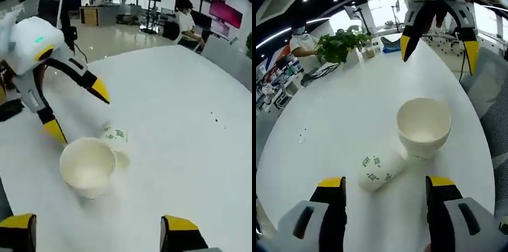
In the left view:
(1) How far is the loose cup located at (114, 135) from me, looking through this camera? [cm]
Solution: 27.6 cm.
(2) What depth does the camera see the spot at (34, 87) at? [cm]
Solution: 17.9 cm.
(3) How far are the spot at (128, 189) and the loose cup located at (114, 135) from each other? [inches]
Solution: 4.3 in.
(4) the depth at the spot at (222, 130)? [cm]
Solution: 41.2 cm.
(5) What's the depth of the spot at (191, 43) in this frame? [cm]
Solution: 162.1 cm.
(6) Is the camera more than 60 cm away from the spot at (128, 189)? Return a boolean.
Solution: False
